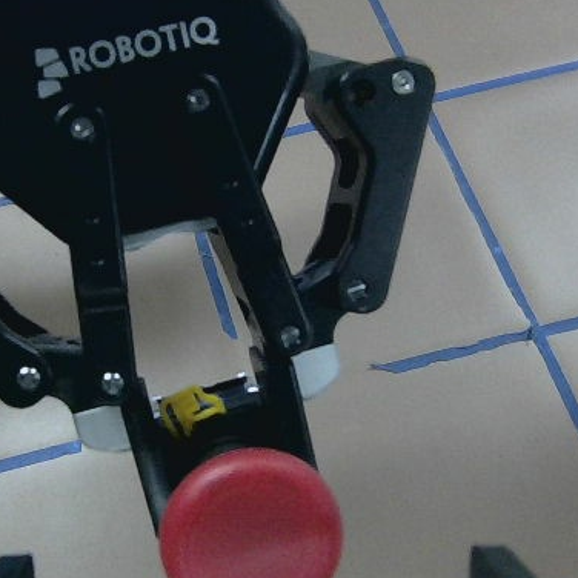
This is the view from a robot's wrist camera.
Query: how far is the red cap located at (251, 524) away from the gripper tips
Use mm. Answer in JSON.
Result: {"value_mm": 16}
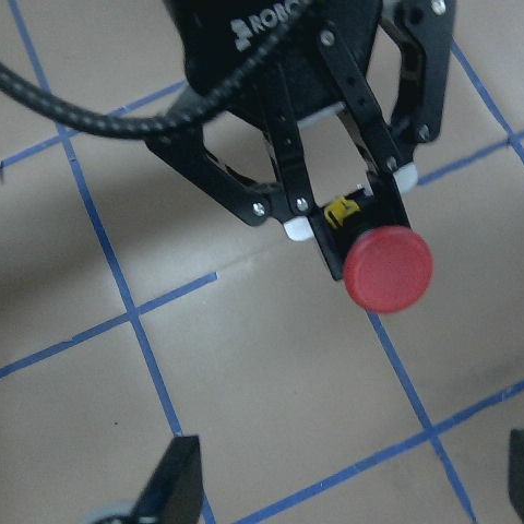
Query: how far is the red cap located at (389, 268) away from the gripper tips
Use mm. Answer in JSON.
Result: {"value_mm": 91}
